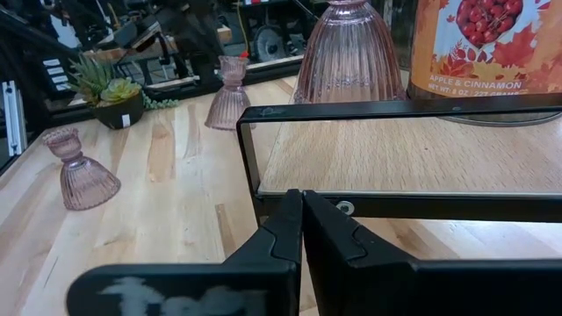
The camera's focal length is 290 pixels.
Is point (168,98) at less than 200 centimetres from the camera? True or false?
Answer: true
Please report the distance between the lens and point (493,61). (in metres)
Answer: 0.123 metres
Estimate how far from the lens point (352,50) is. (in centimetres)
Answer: 15.6 centimetres
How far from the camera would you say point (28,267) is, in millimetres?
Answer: 287 millimetres
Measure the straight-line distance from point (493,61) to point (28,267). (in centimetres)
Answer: 41.6 centimetres
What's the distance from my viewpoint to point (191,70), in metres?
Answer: 0.727 metres
